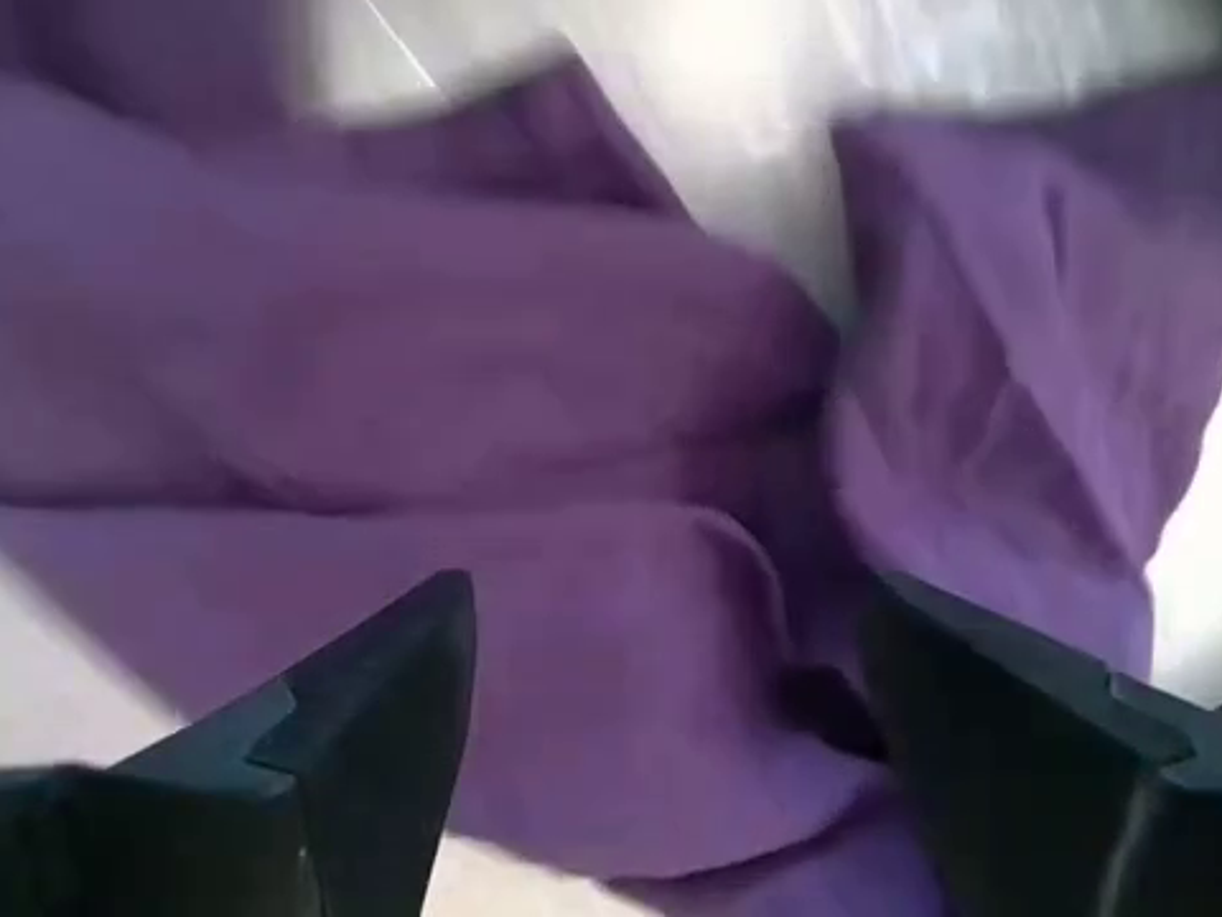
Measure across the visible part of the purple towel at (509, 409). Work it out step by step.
Real size ~ 14.7 cm
Edge pixels: (478, 835), (534, 78)
Apparent size = sqrt((534 - 478)**2 + (835 - 78)**2) = 759 px
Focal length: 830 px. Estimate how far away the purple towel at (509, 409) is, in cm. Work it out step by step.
Depth = focal length * real size / apparent size = 830 * 14.7 / 759 = 16.1 cm
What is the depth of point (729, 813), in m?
0.165
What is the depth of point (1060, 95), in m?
0.162
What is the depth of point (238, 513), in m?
0.169
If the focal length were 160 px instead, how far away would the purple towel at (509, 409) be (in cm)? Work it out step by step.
Depth = focal length * real size / apparent size = 160 * 14.7 / 759 = 3.1 cm
